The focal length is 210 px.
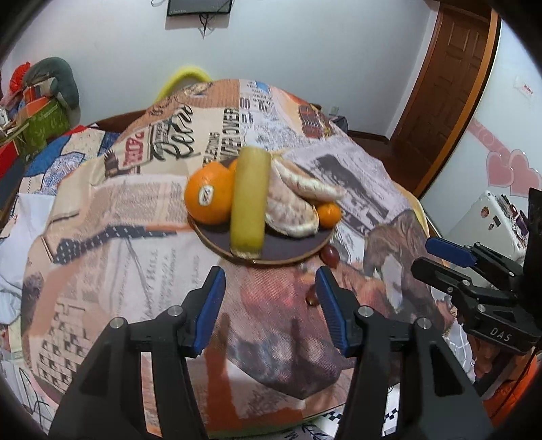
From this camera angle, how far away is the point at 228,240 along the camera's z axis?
22.2 centimetres

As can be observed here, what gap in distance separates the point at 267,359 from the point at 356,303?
113 millimetres

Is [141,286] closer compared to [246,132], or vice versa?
[141,286]

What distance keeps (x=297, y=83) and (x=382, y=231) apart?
60.70 inches

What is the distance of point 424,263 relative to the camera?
0.124 meters

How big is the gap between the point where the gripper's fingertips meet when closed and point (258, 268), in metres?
0.085

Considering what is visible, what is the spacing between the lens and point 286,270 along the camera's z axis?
0.706 feet

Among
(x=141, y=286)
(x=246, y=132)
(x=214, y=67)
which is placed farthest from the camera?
(x=214, y=67)

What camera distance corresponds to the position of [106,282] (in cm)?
15.4

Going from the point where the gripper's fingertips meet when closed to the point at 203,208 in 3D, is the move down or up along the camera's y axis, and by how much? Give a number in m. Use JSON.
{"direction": "up", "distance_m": 0.045}

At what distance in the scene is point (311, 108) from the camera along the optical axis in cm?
62.9

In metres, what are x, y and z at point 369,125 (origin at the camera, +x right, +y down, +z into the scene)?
(1.054, -1.007, 1.910)

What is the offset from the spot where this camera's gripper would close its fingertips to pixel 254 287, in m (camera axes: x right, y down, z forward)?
(-0.016, 0.033, 0.066)

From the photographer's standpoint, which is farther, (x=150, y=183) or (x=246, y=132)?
(x=246, y=132)

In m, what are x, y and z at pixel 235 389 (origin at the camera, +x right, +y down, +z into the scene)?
(-0.029, 0.139, 0.125)

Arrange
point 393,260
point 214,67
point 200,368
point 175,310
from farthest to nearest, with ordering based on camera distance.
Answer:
point 214,67, point 393,260, point 200,368, point 175,310

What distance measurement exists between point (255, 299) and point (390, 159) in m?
2.216

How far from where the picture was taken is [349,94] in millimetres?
1558

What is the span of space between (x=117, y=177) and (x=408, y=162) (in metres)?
2.354

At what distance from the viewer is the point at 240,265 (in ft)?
0.693

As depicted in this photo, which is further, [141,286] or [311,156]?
[311,156]

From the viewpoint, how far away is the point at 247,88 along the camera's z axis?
0.582m

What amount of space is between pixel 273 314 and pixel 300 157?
28.0 centimetres

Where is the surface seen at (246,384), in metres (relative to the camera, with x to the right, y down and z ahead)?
(-0.021, 0.136, 0.129)

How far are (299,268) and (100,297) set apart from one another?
0.708 feet

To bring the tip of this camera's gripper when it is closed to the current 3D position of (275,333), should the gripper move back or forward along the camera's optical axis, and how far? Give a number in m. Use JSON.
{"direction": "forward", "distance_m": 0.036}

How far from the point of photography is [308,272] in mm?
218
